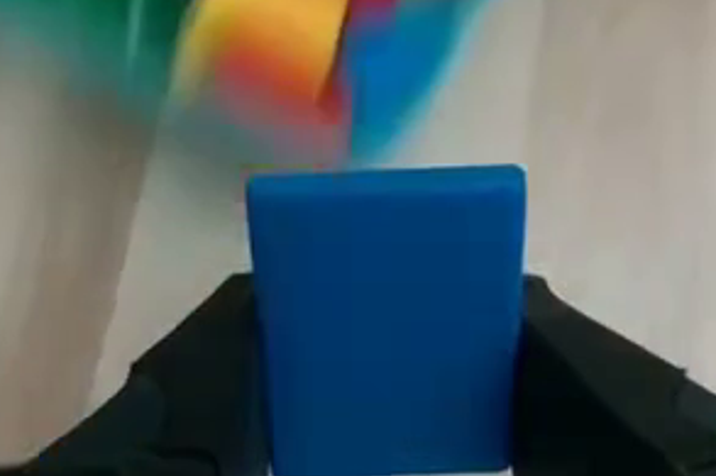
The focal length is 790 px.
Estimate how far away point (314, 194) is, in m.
0.083
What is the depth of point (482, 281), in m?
0.085
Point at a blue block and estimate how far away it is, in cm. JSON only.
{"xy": [387, 245], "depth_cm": 8.4}
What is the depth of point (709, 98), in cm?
20.5
